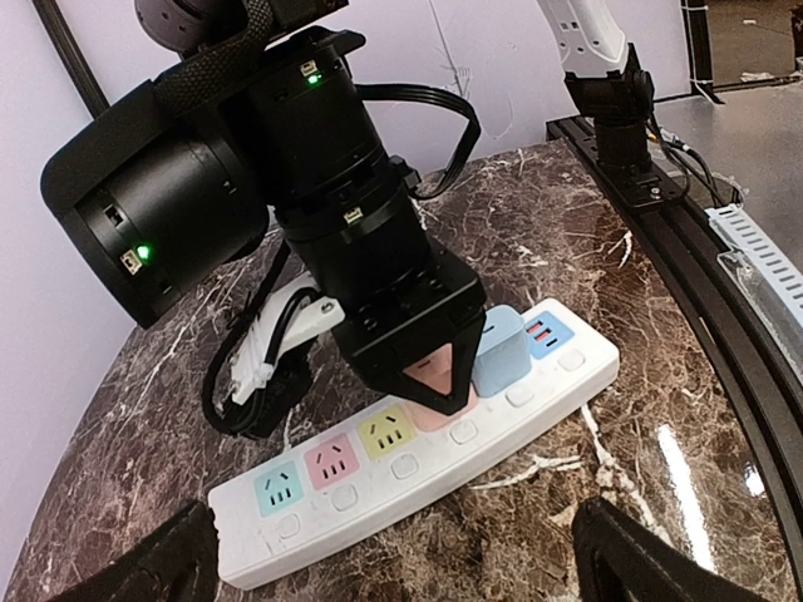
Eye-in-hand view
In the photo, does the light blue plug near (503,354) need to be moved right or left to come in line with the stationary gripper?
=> left
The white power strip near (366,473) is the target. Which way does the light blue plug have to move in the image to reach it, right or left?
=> left
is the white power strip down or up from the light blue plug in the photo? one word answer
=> down
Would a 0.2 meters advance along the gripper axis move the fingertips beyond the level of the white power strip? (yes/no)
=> Yes
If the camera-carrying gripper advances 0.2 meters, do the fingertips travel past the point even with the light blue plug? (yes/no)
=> Yes
